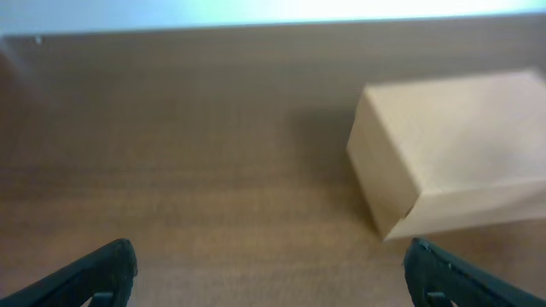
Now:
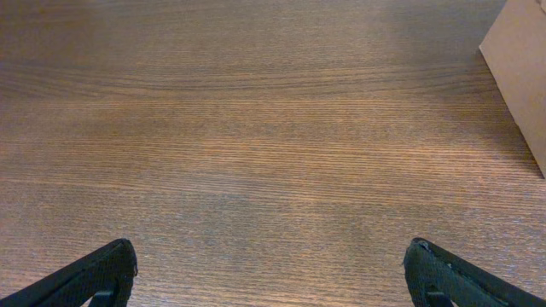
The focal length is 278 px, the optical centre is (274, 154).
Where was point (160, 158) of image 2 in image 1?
hidden
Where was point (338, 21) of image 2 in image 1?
[253, 127]
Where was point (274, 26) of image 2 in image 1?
[205, 130]
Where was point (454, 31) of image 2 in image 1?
[331, 135]
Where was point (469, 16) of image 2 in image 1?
[340, 124]
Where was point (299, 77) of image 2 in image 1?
[226, 174]
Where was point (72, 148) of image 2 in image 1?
[24, 250]
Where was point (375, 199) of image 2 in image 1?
[282, 268]
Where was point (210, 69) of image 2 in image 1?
[153, 169]
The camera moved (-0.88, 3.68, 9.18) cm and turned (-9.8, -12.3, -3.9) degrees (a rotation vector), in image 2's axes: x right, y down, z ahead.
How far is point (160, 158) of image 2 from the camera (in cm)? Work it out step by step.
Same point in image 1: hidden, so can't triangulate
Depth by eye ≈ 24.1 cm
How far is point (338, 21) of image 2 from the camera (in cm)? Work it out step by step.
Same point in image 1: (253, 127)
Lens distortion: small
Without the rotation = (253, 127) rotated by (9.8, 12.3, 3.9) degrees = (317, 78)
Parallax in y = 78 − 21 = 57 px
Pixels from centre = 78 − 154 = -76 px
Depth = (focal length × move down − pixels from centre × move ahead) ÷ parallax = (278 × 3.68 − (-76) × 9.18) ÷ 57 = (1023.04 − (-697.68)) ÷ 57 = 1720.72 ÷ 57 = 30.2 cm
